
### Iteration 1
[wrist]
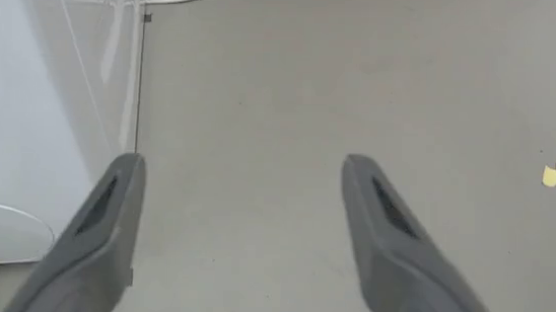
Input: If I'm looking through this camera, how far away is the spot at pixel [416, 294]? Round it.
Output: 8 centimeters
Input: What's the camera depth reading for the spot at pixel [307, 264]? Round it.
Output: 53 centimeters
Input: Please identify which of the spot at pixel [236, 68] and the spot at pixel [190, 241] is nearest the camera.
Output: The spot at pixel [190, 241]
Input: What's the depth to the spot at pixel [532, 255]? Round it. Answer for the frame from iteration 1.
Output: 56 centimeters

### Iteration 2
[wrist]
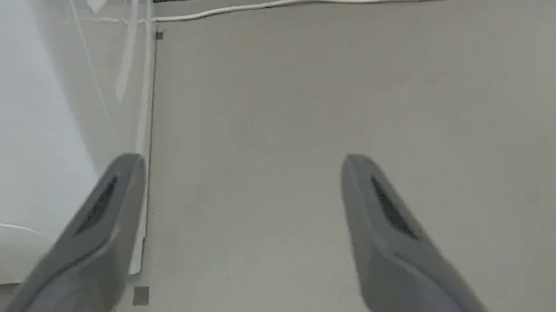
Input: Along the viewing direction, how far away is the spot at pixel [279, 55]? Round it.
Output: 76 centimeters
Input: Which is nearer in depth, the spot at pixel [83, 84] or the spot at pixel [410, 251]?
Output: The spot at pixel [410, 251]
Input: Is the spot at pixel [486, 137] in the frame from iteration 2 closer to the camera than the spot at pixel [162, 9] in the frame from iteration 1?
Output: Yes
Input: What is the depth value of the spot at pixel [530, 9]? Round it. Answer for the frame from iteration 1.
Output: 82 centimeters
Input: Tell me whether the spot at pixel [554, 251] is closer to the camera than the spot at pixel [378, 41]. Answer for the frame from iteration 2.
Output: Yes
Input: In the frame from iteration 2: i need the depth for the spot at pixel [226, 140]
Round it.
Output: 65 centimeters
